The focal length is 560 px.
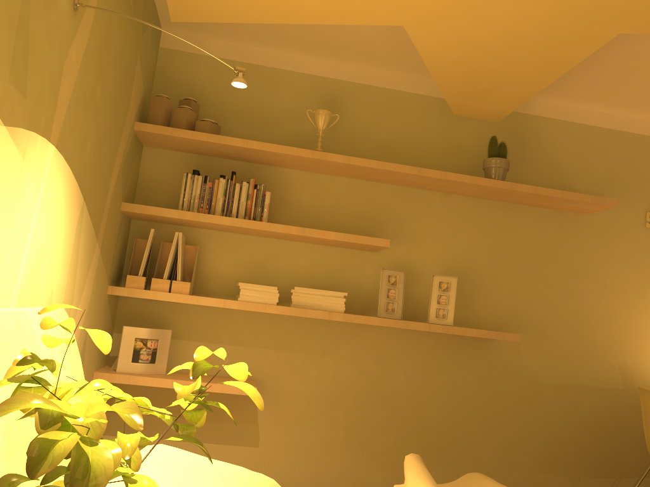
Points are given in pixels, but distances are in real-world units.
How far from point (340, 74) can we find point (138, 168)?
4.10 feet

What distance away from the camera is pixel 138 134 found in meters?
2.80

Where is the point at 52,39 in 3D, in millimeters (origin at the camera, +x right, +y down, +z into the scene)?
(-743, -556, 1533)

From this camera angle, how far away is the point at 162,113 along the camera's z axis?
2789mm

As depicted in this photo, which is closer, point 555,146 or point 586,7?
point 586,7

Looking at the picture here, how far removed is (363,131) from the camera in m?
3.23

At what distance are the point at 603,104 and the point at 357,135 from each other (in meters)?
1.51

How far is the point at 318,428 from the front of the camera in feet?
9.92

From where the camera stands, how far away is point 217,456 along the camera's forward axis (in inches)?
115

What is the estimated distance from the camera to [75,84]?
1780 mm

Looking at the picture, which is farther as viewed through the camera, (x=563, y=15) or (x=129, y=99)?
(x=129, y=99)

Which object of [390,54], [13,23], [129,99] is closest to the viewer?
[13,23]

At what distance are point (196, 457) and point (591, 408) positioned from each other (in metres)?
2.66

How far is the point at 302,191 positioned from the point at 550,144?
155 centimetres

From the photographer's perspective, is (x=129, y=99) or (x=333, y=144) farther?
(x=333, y=144)

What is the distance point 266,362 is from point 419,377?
854 mm

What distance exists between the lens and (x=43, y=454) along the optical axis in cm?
58

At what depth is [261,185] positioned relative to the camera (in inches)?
113

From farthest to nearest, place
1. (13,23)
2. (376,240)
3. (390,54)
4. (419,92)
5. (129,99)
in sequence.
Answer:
(419,92), (390,54), (376,240), (129,99), (13,23)

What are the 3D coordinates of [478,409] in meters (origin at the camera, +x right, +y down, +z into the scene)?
(0.87, 0.94, 3.18)

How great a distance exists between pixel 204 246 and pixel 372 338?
105cm

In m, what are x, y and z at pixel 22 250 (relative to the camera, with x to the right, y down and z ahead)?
(-0.82, 0.02, 1.53)

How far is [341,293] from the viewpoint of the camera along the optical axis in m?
2.86
